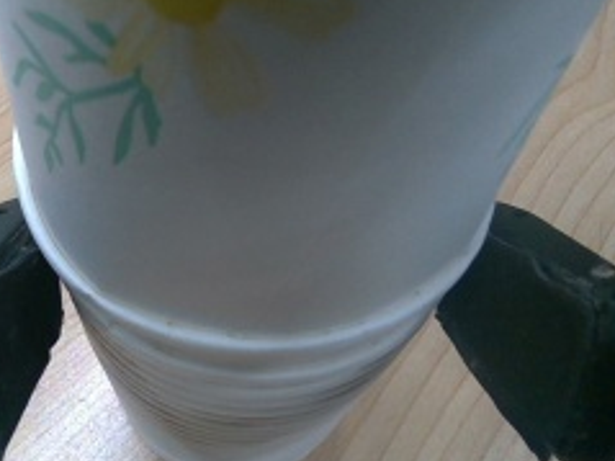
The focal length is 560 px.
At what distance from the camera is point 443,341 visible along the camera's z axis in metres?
0.192

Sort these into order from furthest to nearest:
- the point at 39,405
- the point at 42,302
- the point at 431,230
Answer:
the point at 39,405 > the point at 42,302 > the point at 431,230

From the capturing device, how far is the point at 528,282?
3.18 inches

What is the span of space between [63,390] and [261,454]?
2.85 inches

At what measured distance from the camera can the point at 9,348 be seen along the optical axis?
7.6cm

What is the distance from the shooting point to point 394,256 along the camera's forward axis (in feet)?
0.207

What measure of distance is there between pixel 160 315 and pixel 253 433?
0.039 metres

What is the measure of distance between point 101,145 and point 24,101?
11mm

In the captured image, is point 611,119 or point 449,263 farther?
point 611,119

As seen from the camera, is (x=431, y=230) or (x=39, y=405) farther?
(x=39, y=405)

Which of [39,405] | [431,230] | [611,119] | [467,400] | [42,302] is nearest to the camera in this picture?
[431,230]

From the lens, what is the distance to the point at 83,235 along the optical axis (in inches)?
2.40

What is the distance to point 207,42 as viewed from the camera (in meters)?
0.039

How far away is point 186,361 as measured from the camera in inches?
2.80

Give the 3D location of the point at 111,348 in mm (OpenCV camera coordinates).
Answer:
(-29, 18, 80)

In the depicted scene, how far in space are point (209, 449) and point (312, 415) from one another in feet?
0.149

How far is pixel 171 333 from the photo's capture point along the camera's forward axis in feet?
0.217

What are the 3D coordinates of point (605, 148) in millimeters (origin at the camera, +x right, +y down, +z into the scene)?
(120, -33, 249)

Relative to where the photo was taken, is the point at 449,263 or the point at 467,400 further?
the point at 467,400

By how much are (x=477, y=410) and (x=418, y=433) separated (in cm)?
2.1

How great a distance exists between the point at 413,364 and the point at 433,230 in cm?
13.1

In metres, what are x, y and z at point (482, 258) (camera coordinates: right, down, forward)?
(0.025, 0.004, 0.088)

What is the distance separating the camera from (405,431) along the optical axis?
0.174 metres
